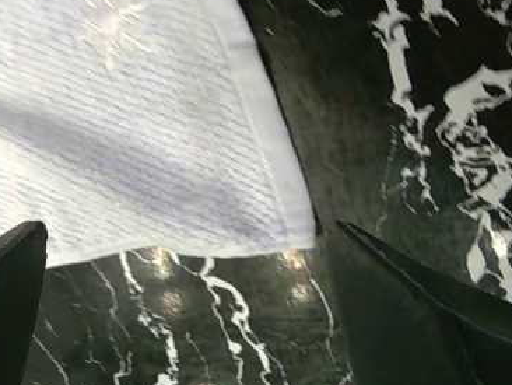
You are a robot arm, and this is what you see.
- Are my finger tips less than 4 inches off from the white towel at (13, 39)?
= no
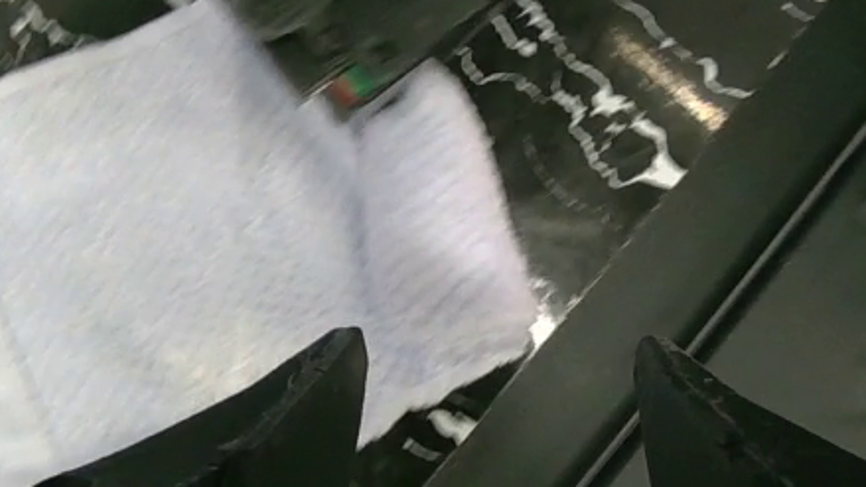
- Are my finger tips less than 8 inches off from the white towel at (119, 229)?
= yes
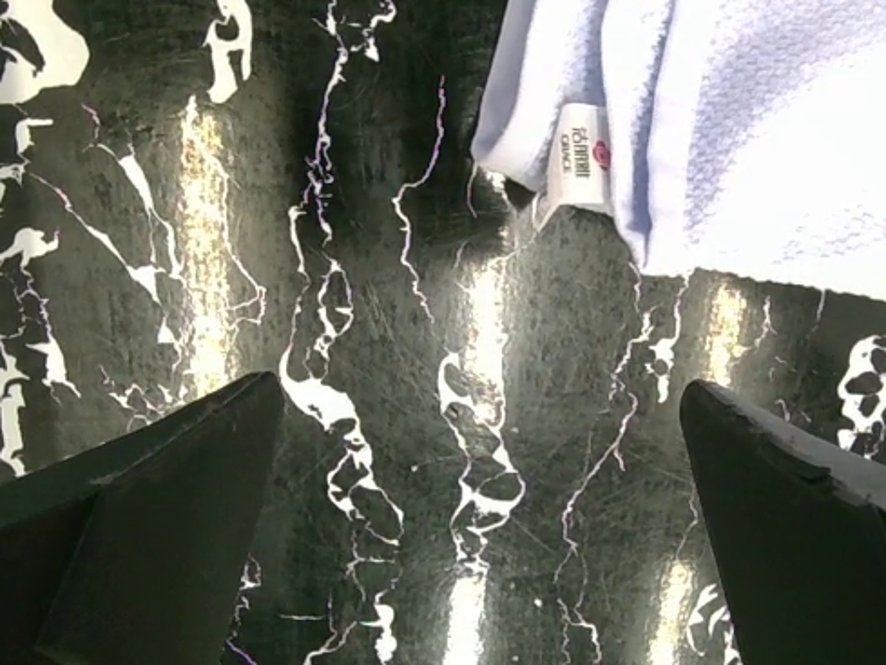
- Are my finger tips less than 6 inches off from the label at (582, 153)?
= yes
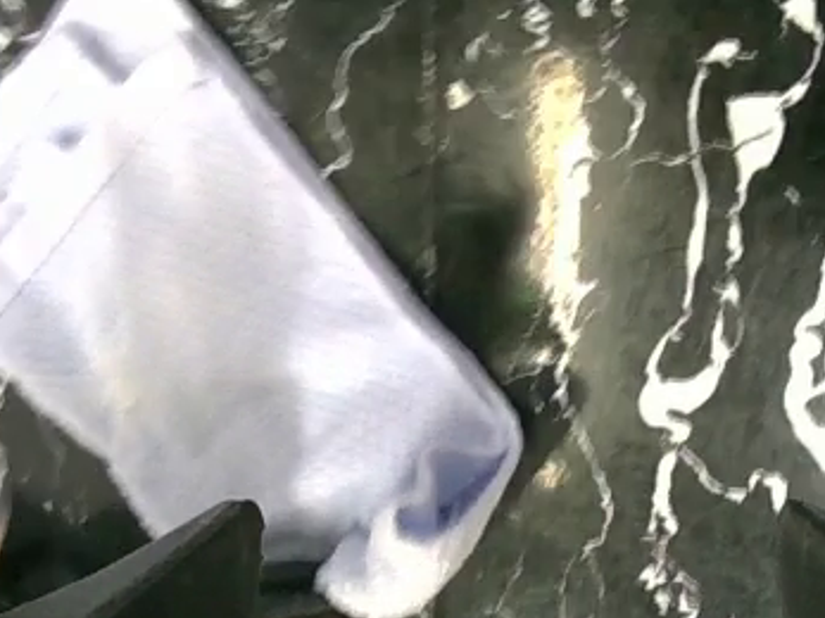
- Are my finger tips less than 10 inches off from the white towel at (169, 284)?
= yes
